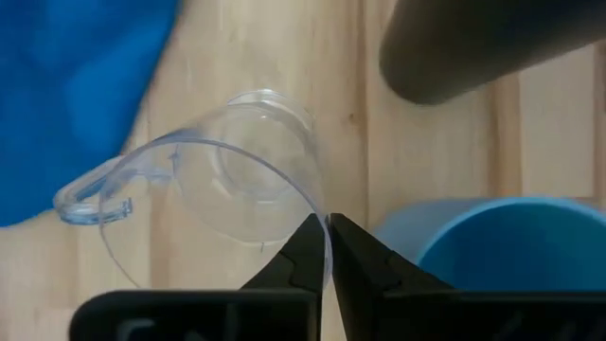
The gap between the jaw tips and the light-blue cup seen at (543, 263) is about 8.7 centimetres.
